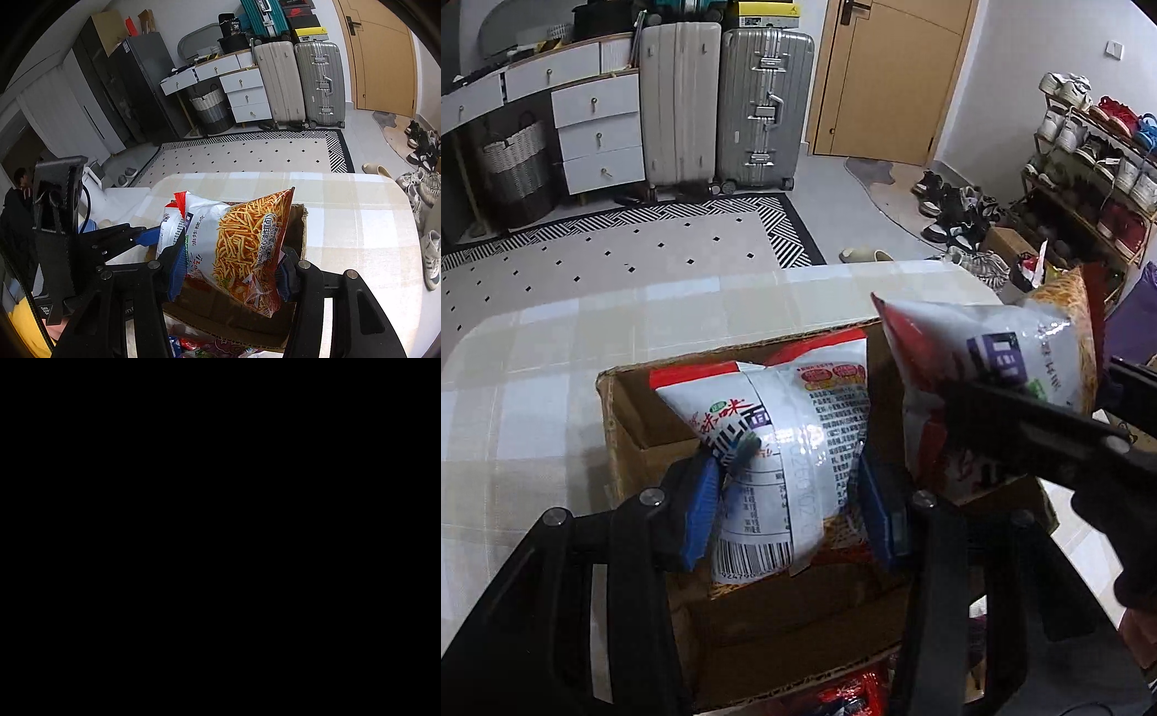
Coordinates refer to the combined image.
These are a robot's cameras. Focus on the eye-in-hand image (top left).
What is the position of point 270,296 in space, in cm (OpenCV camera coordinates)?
(2.6, 6.4, 8.7)

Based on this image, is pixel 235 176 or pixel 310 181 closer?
pixel 310 181

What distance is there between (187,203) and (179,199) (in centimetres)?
1.8

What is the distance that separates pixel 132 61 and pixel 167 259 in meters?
2.253

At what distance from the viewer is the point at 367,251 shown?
0.206 metres

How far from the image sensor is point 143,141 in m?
2.429

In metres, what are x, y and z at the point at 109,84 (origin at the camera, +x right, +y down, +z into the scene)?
(-1.784, -1.596, 1.660)

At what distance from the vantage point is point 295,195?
0.342 m

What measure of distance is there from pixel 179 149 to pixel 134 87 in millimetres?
1063

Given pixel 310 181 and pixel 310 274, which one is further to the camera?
pixel 310 181

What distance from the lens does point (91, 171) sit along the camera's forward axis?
2.767 ft

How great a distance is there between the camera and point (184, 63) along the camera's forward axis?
5.424ft

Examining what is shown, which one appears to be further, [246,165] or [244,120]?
[244,120]

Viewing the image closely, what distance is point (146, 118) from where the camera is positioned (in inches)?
77.26

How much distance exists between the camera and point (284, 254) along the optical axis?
0.092 m

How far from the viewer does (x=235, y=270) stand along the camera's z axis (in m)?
0.089

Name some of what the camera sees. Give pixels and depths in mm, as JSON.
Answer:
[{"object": "patterned rug", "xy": [248, 154], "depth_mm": 1445}, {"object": "checked tablecloth", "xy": [358, 220], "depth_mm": 249}]

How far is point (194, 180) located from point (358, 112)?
80.46 inches
